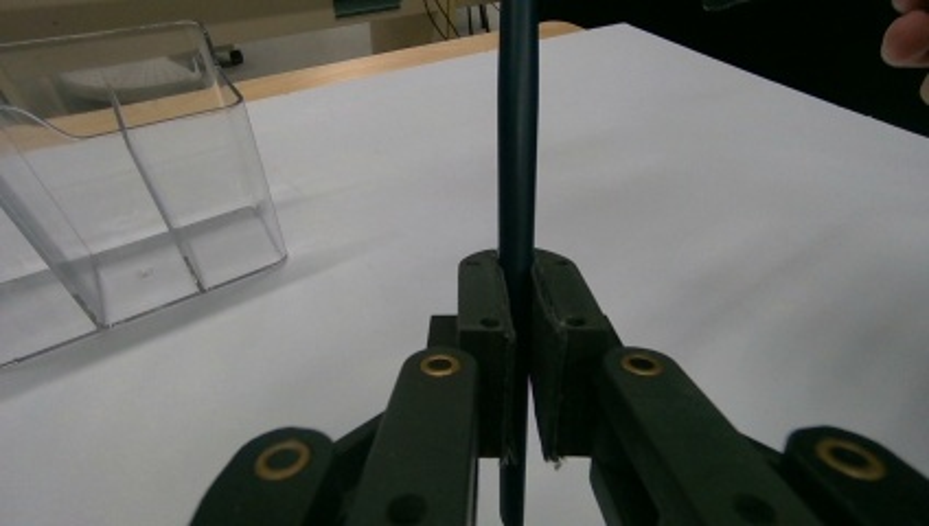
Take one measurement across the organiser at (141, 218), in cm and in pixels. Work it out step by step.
Real size ≈ 12.0 cm
Opposite edges: (107, 31), (143, 314)
Apparent size = √((143 - 107)² + (314 - 31)²) = 285 px
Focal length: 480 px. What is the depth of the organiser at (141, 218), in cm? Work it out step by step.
Depth = focal length × real size / apparent size = 480 × 12.0 / 285 = 20.2 cm
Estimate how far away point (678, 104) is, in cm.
39.4
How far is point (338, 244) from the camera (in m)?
0.26
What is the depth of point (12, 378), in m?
0.19
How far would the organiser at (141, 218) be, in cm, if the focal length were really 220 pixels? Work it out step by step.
Depth = focal length × real size / apparent size = 220 × 12.0 / 285 = 9.3 cm
